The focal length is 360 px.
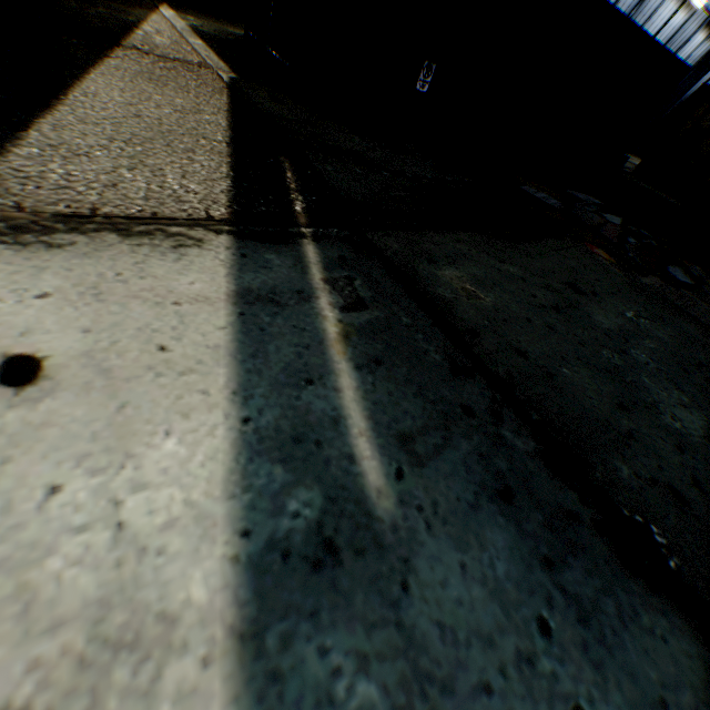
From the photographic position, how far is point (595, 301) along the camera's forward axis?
3.63 metres

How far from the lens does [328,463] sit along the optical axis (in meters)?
1.48

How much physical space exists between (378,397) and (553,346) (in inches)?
66.5

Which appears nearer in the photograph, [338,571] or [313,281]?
[338,571]

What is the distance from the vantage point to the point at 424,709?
1030mm

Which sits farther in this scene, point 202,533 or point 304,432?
point 304,432

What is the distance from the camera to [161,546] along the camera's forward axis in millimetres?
1106

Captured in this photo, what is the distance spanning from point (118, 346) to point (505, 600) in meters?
1.86

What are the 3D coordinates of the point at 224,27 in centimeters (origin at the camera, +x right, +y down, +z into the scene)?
(-309, -778, 842)

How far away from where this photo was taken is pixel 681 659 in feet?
4.47

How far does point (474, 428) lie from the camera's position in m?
1.87

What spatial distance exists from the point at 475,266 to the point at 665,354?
1.91 metres

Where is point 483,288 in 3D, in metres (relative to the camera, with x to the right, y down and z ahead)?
(1.10, -0.56, 3.04)

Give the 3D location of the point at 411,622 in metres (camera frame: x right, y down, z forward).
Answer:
(0.18, 0.88, 1.17)

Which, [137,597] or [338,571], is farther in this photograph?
[338,571]

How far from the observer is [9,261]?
5.54ft

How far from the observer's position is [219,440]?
140cm

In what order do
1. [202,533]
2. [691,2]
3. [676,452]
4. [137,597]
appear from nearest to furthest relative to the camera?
[137,597] < [202,533] < [676,452] < [691,2]

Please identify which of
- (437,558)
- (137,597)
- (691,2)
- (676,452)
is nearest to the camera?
(137,597)

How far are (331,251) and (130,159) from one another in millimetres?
1695

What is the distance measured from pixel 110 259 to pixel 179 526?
1505 mm

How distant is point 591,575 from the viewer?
149 cm

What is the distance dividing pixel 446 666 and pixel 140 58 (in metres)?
6.70
